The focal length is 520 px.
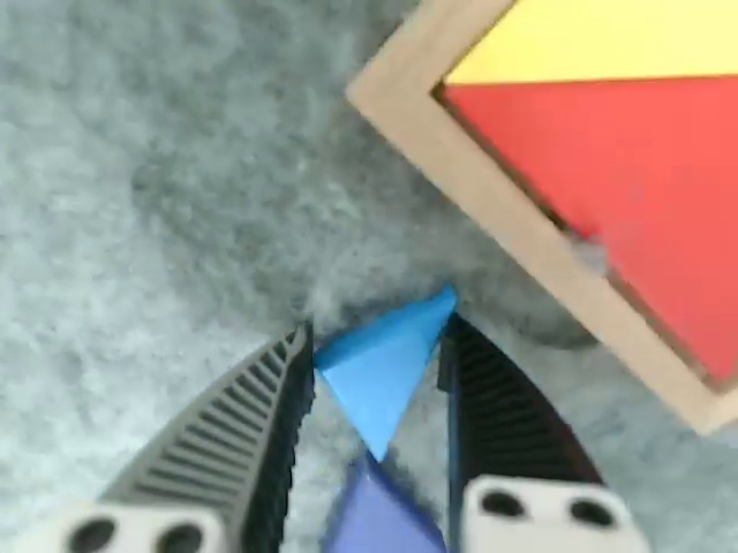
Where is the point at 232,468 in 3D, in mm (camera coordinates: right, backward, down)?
(-22, -84, 30)

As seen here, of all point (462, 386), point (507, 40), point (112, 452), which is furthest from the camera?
point (112, 452)

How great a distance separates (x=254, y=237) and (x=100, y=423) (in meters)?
0.070

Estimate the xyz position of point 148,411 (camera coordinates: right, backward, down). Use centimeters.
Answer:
(-5.6, -13.4, 3.4)

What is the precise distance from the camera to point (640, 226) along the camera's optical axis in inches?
3.67

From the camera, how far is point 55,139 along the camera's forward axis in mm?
99

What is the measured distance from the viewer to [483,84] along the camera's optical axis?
3.17 inches

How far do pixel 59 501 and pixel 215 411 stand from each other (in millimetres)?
92

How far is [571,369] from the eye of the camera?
0.128 m

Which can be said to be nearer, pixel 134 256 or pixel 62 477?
pixel 134 256

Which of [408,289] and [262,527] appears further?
[408,289]

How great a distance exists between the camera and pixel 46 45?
0.091 meters

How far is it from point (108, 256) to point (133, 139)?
27mm

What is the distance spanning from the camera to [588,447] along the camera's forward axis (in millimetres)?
141

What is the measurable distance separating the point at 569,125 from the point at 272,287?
0.068 meters

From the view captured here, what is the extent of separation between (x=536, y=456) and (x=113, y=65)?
0.099 m

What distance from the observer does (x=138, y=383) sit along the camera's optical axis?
12.9cm

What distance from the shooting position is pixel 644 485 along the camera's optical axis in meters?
0.148

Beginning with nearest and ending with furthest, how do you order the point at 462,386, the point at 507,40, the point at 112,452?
the point at 507,40 → the point at 462,386 → the point at 112,452

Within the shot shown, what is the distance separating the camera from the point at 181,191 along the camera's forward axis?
105 mm

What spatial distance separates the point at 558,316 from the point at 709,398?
3.6 centimetres

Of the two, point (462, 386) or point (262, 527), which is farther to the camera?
point (462, 386)

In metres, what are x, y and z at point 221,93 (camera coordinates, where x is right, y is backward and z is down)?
(-0.026, -0.095, -0.034)
